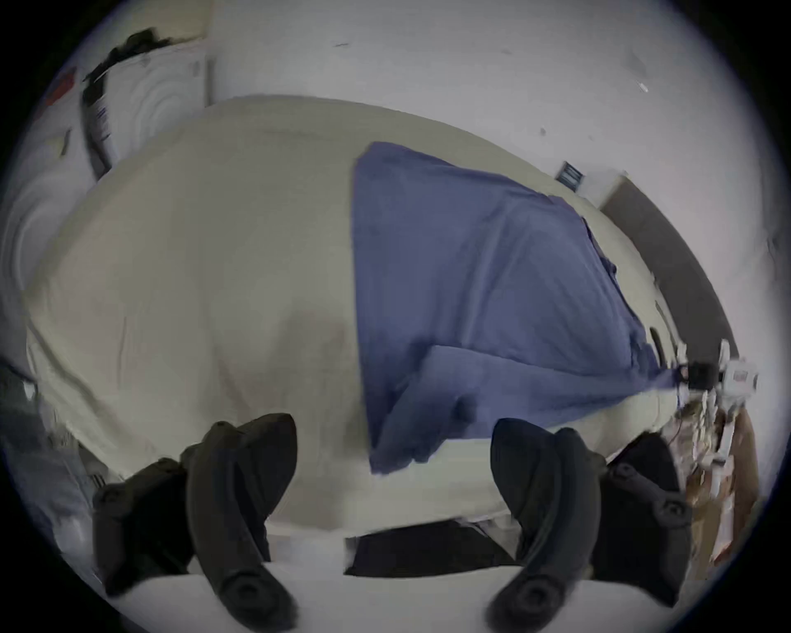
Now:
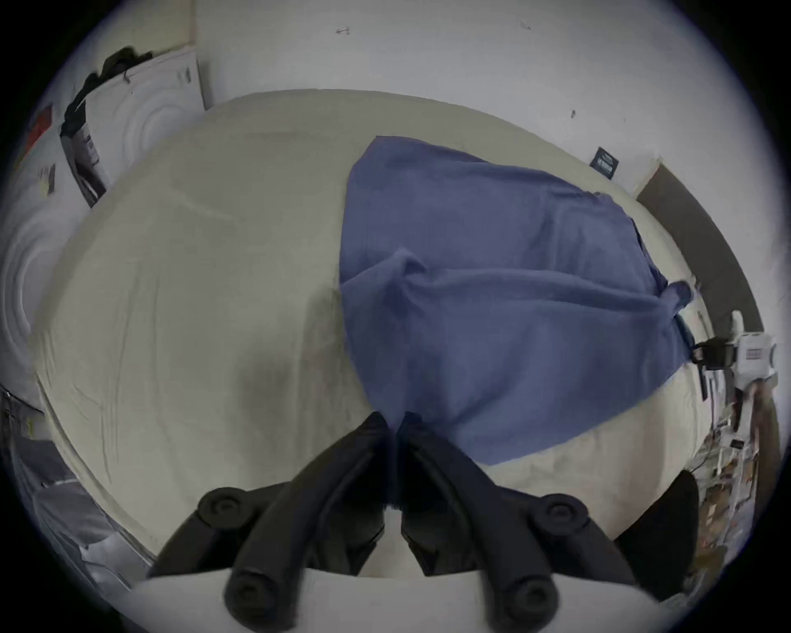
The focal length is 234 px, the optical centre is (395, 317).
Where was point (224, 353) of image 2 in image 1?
[277, 258]
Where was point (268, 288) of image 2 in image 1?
[311, 223]
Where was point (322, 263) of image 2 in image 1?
[349, 213]
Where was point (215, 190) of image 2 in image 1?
[252, 162]
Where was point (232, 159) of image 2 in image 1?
[261, 142]
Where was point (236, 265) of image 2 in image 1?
[283, 209]
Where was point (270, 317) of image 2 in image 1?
[314, 239]
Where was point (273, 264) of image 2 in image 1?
[314, 210]
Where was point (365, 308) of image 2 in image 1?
[382, 239]
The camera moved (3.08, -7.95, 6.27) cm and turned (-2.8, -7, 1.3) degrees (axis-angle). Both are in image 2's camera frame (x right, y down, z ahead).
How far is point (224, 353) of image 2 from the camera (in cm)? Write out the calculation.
Match in image 1: (277, 258)
Lens distortion: too large to triangulate
Depth ≈ 12.3 cm
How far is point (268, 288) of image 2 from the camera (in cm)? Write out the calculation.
Match in image 1: (311, 223)
Lens distortion: too large to triangulate
Depth ≈ 14.8 cm
